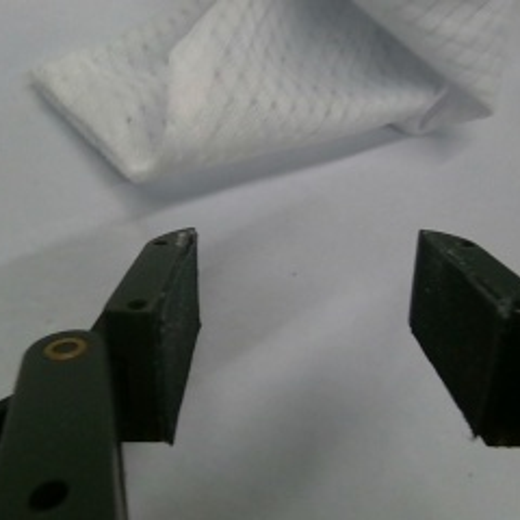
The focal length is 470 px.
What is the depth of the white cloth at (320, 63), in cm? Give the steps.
Real span ~ 13.7 cm
Opposite edges: (58, 109), (504, 31)
Apparent span = sqrt((504 - 58)**2 + (109 - 31)**2) = 453 px
Distance = focal length * real span / apparent span = 470 * 13.7 / 453 = 14.2 cm
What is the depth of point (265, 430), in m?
0.116
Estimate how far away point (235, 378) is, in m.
0.118
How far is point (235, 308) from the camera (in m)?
0.125
